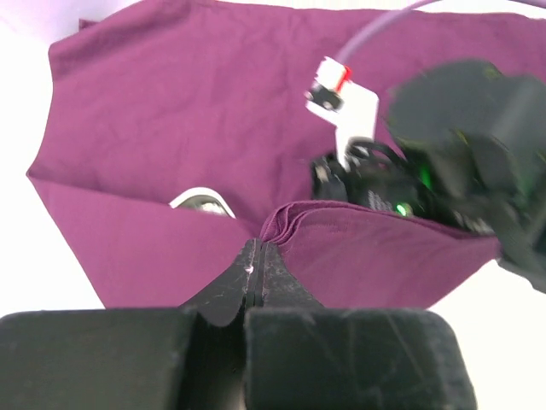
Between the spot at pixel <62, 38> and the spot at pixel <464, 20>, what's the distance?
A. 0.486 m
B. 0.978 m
A. 0.486 m
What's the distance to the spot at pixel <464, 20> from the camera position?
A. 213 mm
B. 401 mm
B. 401 mm
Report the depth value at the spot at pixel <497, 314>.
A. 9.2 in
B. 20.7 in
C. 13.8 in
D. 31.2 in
C. 13.8 in
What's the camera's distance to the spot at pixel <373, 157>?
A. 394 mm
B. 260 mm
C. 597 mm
B. 260 mm
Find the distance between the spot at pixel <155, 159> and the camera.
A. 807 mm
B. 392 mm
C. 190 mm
B. 392 mm
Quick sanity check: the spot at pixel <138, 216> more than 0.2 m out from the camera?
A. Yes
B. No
A. Yes
